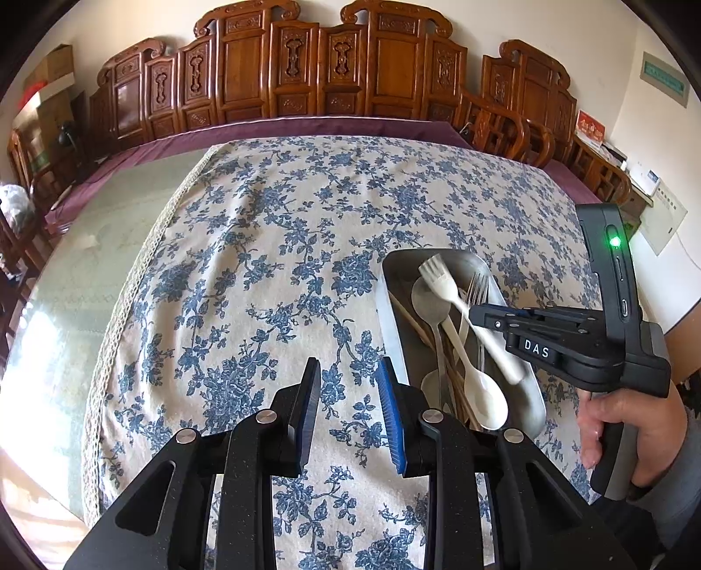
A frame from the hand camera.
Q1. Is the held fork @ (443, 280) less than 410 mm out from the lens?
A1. yes

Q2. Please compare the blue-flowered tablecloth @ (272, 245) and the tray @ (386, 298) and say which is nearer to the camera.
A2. tray

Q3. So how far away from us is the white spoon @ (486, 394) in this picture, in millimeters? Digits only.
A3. 206

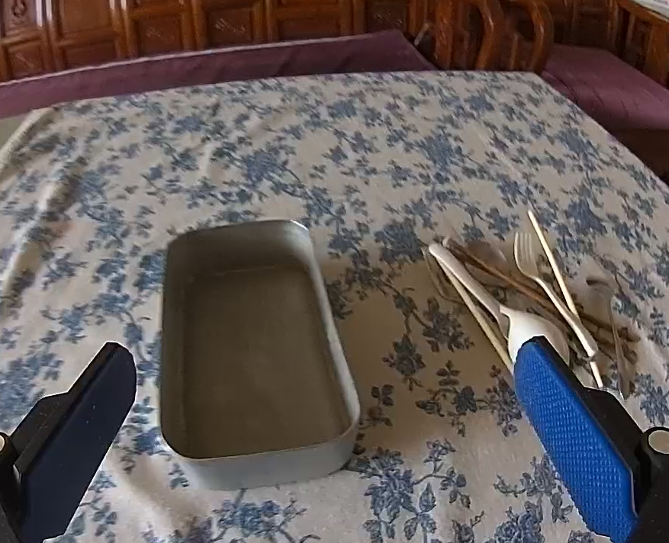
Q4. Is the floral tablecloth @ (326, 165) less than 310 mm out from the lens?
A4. no

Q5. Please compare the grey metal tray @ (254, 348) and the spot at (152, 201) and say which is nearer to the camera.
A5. grey metal tray @ (254, 348)

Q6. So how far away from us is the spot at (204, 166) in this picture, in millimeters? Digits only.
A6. 562

